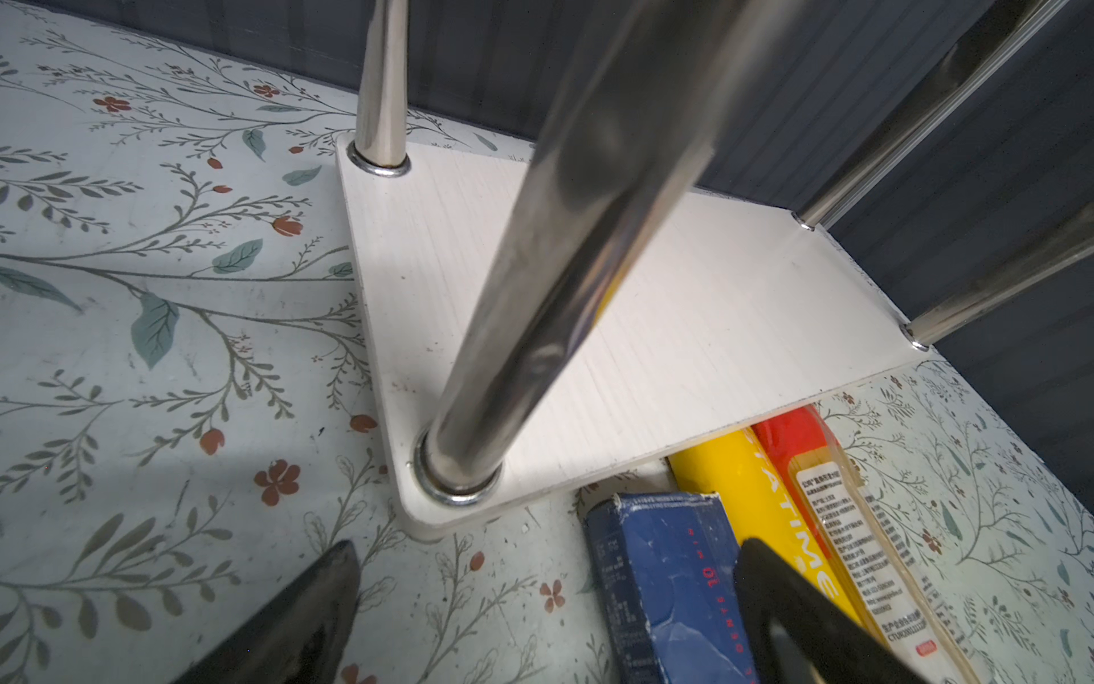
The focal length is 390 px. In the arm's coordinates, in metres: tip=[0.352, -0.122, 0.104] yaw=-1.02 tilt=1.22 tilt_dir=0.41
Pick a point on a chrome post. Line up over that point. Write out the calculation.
Chrome post: at (636, 124)
Spot straight below the gripper: (461, 623)
Offset right in the picture ≈ -0.023 m, after correcting for the viewing angle (in raw pixels, the point is right of the landing spot)
Offset up in the picture ≈ 0.022 m
Picture right, in the arm's axes = (cos(yaw), sin(yaw)) = (cos(-1.02), sin(-1.02)) = (0.523, -0.852)
Picture up, in the arm's axes = (-sin(yaw), cos(yaw)) = (0.852, 0.523)
Move = offset right * picture right + offset up * picture up = -0.023 * (0.523, -0.852) + 0.022 * (0.852, 0.523) = (0.007, 0.031) m
New position = tip + move = (0.352, -0.122) + (0.007, 0.031) = (0.359, -0.091) m
Length of the move = sqrt(0.007^2 + 0.031^2) = 0.032 m
Lined up before the move (within 0.02 m)? 0.032 >= 0.02, so no
